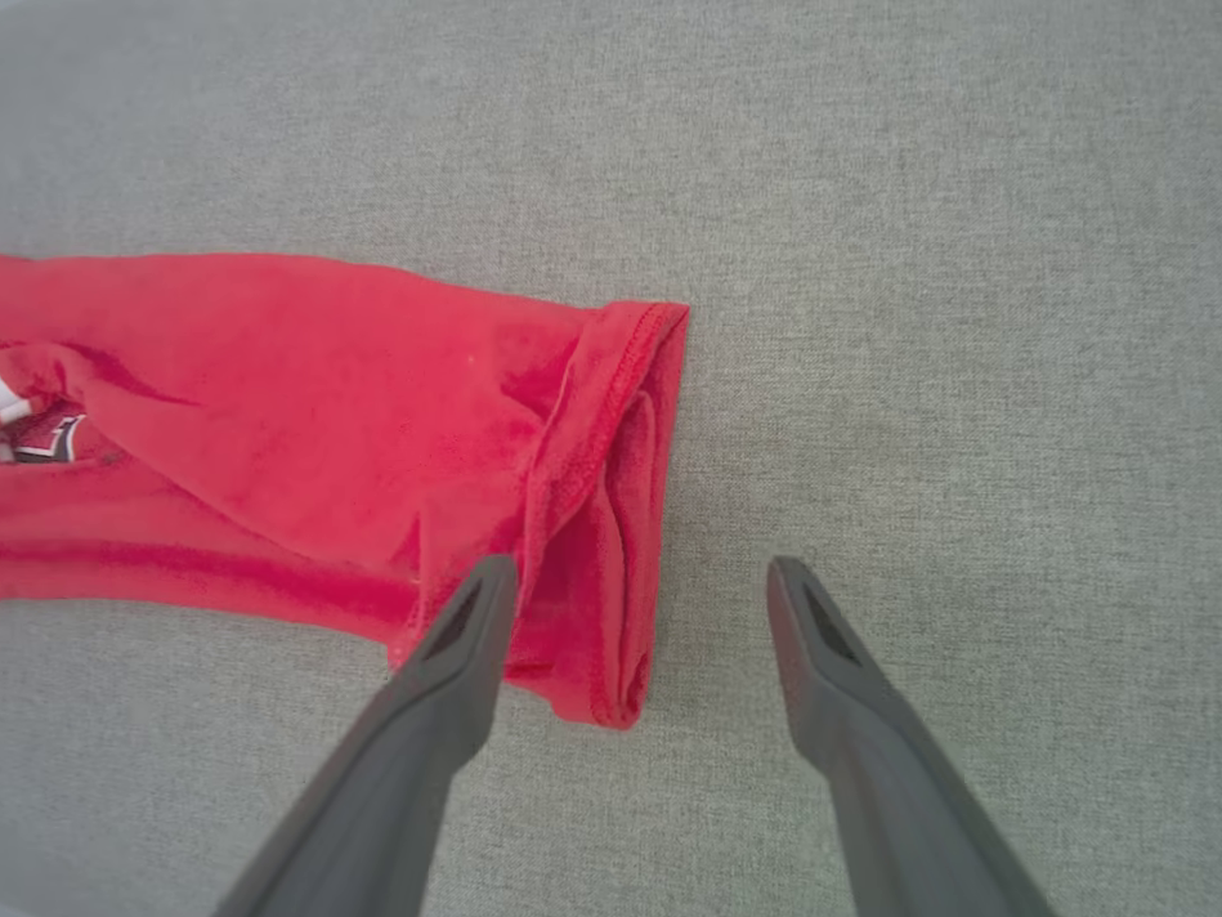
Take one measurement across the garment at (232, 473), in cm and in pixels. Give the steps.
Physical size ~ 12.1 cm
Opposite edges: (218, 608), (257, 256)
Apparent size = sqrt((257 - 218)**2 + (608 - 256)**2) = 354 px
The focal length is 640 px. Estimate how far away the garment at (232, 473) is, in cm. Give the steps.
Distance from the camera = focal length * physical size / apparent size = 640 * 12.1 / 354 = 21.9 cm
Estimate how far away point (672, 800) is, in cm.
17.1
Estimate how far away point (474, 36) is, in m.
0.245
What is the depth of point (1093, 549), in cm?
15.9
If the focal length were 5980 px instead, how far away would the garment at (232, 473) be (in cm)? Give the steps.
Distance from the camera = focal length * physical size / apparent size = 5980 * 12.1 / 354 = 204.4 cm
